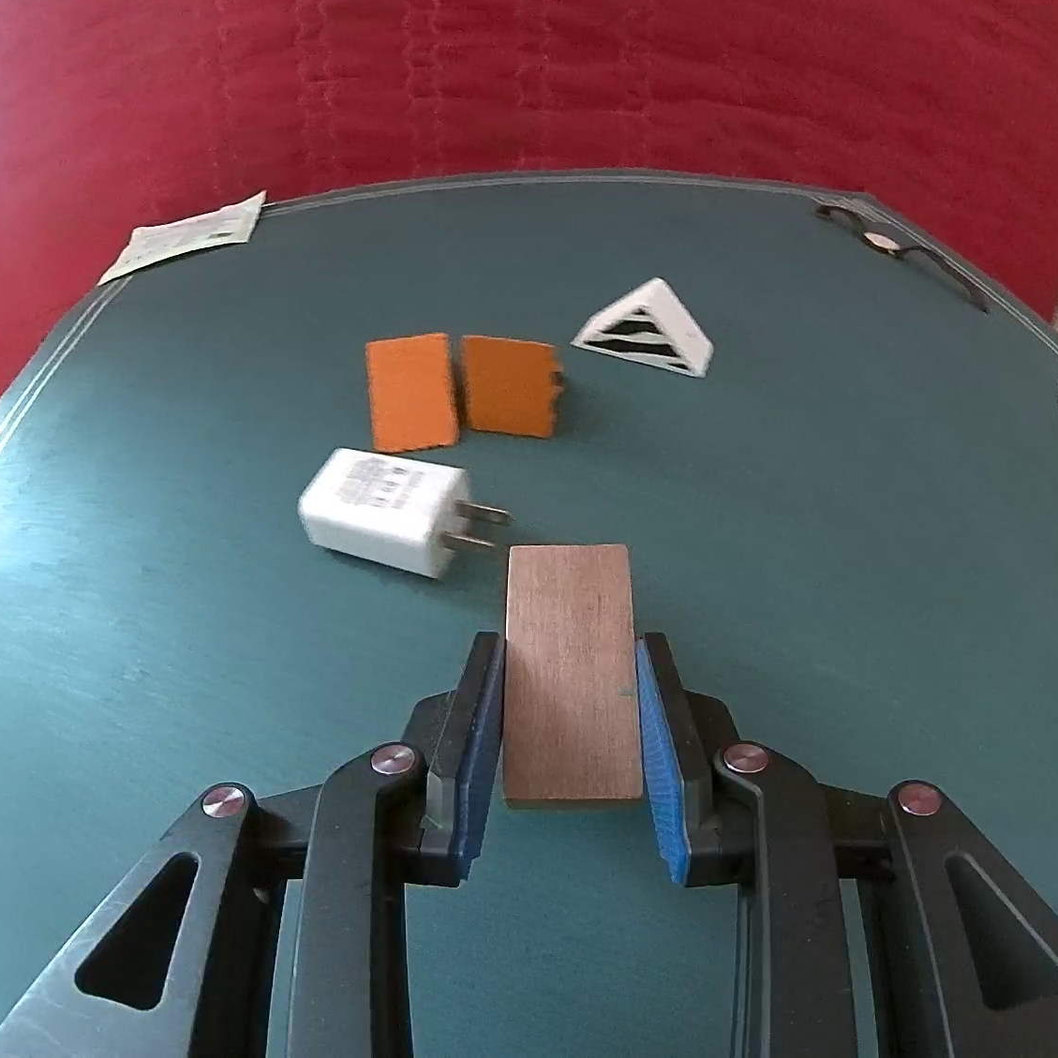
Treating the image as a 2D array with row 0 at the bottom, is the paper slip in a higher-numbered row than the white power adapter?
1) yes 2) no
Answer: 1
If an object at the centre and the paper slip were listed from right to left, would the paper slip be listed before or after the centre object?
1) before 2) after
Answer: 2
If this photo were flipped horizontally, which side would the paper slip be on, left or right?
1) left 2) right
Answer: 2
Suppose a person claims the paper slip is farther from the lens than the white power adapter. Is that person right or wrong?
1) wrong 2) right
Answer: 2
